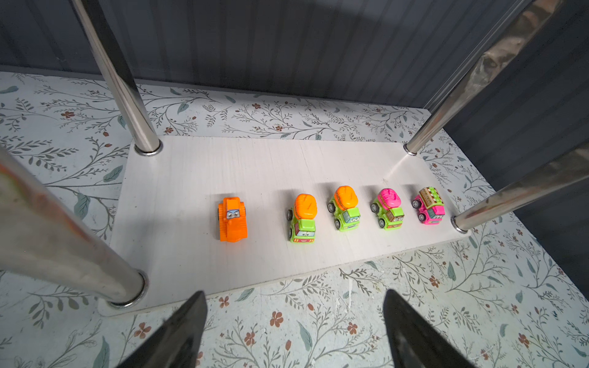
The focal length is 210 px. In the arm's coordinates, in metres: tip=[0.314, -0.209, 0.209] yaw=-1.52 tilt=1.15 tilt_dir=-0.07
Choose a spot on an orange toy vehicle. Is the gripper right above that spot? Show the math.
Orange toy vehicle: at (232, 208)
Spot straight below the gripper: (249, 336)
Gap right in the picture ≈ -0.039 m
Gap up in the picture ≈ 0.096 m
Picture right, in the arm's axes = (cos(yaw), sin(yaw)) = (cos(-1.52), sin(-1.52)) = (0.051, -0.999)
Picture up, in the arm's axes = (-sin(yaw), cos(yaw)) = (0.999, 0.051)
Move = gap right · picture right + gap up · picture up = -0.039 · (0.051, -0.999) + 0.096 · (0.999, 0.051) = (0.094, 0.044) m
New position = tip + move = (0.314, -0.209) + (0.094, 0.044) = (0.408, -0.165) m
Distance to move = √(0.094² + 0.044²) = 0.104 m
Lined up (within 0.02 m)? 0.104 ≥ 0.02, so no
